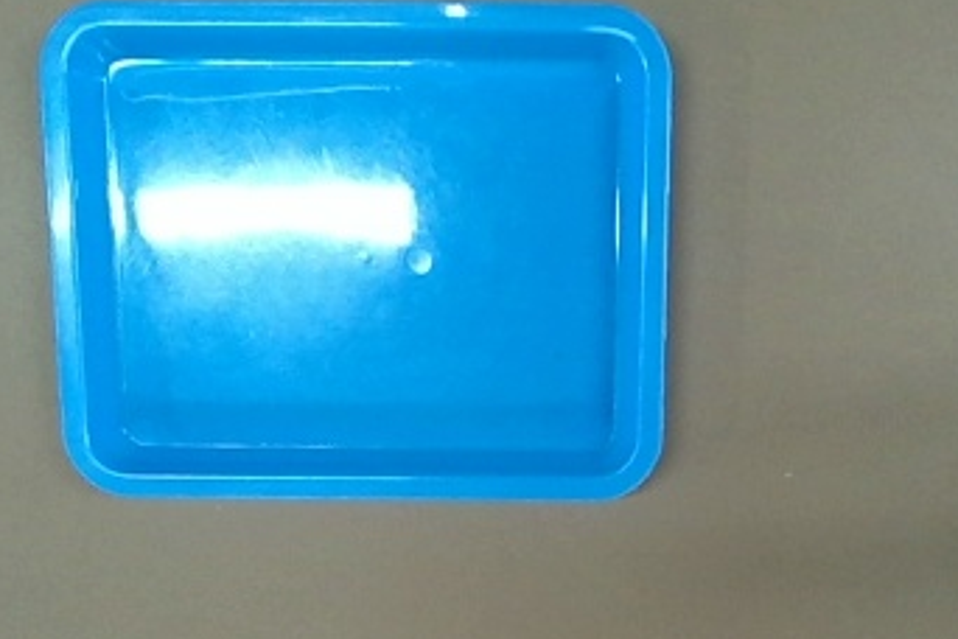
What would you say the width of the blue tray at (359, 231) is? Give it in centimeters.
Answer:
~33.3 centimetres.
